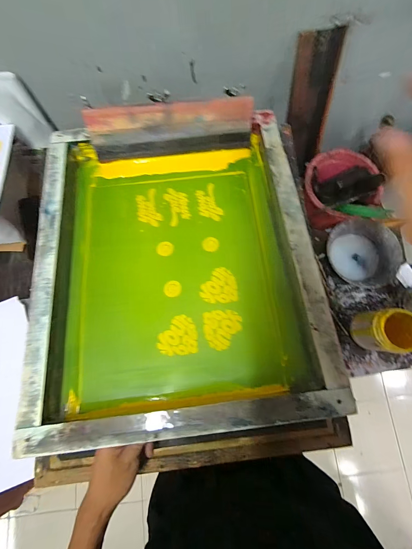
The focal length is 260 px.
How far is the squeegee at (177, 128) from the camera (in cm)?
46.8
